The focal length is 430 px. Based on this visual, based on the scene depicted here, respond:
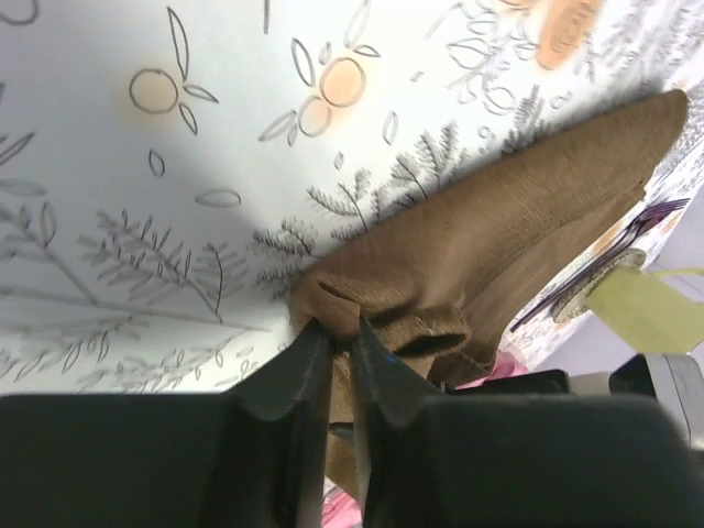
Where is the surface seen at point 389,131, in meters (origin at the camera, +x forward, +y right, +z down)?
(0.120, 0.013, -0.038)

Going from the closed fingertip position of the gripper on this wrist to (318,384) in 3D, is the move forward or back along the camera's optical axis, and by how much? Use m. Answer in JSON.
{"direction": "back", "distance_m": 0.047}

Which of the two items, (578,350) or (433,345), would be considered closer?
(433,345)

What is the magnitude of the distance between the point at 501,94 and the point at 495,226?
0.05 metres

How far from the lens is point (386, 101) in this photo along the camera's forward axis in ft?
0.36

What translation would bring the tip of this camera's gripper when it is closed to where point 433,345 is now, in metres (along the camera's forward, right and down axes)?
(0.018, 0.036, 0.012)

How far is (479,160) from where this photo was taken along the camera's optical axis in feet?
0.53

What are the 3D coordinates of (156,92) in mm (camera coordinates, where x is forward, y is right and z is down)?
(76, -33, -31)

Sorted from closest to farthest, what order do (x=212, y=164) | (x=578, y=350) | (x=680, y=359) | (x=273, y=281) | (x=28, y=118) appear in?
(x=28, y=118)
(x=212, y=164)
(x=273, y=281)
(x=680, y=359)
(x=578, y=350)

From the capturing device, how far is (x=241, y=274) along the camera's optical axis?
123 millimetres

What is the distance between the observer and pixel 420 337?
162 millimetres

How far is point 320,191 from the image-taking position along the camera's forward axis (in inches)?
4.71

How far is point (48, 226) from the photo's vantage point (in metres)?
0.08

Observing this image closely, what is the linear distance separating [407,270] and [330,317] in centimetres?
3.5

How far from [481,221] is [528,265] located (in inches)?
5.49

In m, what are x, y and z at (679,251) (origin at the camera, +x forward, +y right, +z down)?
(0.726, 0.572, -0.029)

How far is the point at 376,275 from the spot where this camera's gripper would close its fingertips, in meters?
0.02

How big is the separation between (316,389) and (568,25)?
0.14m

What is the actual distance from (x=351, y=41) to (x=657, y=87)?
20.5 centimetres

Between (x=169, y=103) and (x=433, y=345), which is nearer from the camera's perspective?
(x=169, y=103)

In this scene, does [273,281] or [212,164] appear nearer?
[212,164]

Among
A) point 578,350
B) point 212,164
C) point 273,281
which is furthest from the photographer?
point 578,350

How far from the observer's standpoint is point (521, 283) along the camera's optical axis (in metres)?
0.30

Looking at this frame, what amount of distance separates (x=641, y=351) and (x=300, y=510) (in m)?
0.54

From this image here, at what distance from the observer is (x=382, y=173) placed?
130mm

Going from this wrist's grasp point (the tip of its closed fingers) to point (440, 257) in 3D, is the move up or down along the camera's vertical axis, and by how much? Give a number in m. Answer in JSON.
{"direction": "up", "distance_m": 0.022}

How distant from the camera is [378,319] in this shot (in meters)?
0.15
